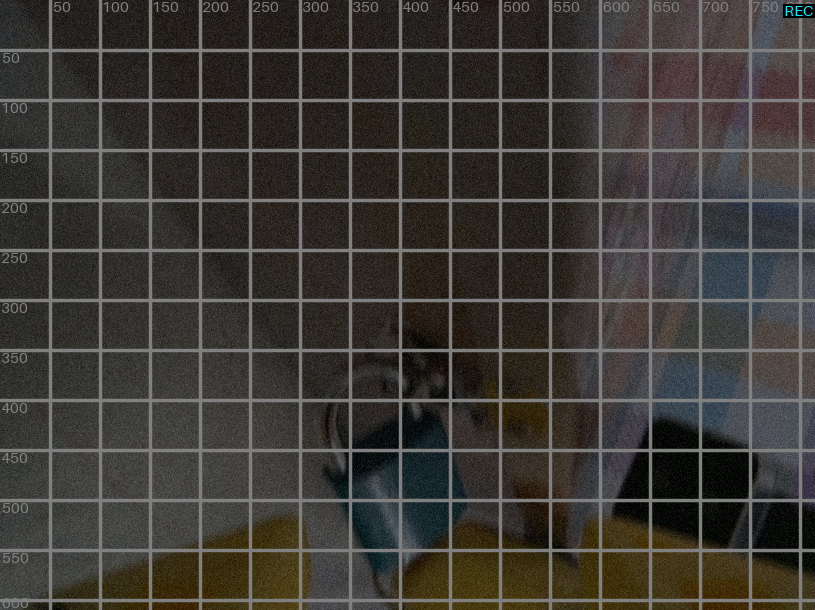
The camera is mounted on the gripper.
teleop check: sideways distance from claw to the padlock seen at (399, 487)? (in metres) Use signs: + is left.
+0.008
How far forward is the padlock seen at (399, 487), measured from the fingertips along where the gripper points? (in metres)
0.012
